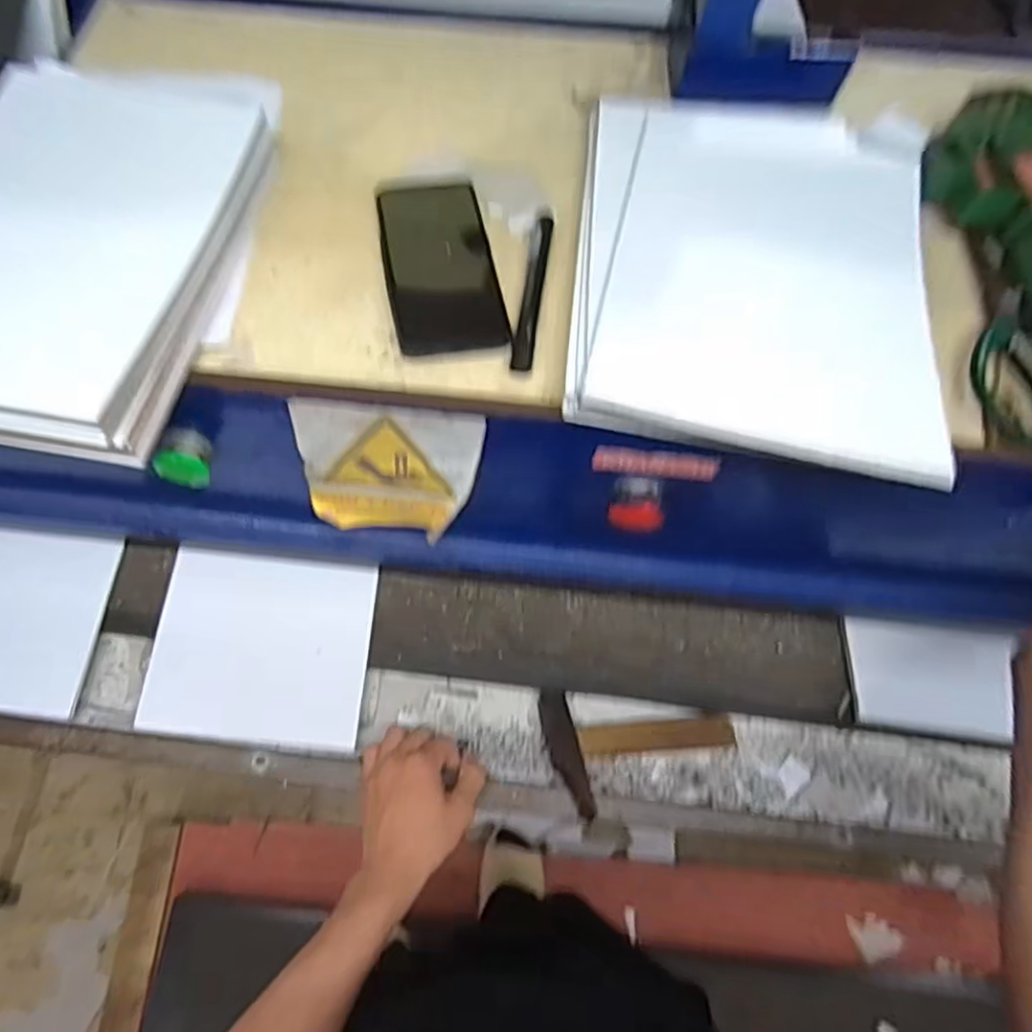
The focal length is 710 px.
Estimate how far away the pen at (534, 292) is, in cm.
49.1
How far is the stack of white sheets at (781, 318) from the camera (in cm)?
48.0
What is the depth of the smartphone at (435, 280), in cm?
50.2
